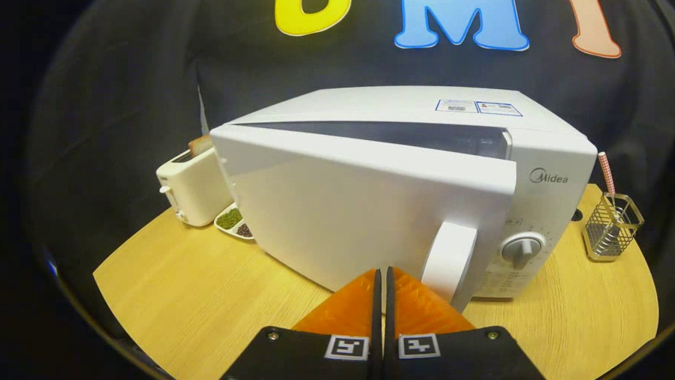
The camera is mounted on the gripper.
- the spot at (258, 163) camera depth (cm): 21.9
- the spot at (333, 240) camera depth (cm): 20.9
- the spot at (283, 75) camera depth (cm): 69.9
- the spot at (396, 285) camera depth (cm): 12.2
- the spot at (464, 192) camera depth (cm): 10.7
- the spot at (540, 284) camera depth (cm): 23.4
